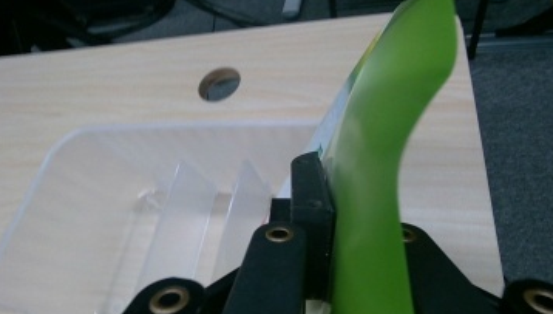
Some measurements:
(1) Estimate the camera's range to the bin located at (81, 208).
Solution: 27.1 centimeters
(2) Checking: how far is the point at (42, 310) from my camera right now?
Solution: 23.8 centimeters
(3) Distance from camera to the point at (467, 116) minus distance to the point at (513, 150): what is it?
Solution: -55.5 centimeters
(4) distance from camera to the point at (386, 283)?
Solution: 6.0 centimeters
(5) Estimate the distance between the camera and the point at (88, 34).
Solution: 151.7 centimeters
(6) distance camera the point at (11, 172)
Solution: 39.4 centimeters
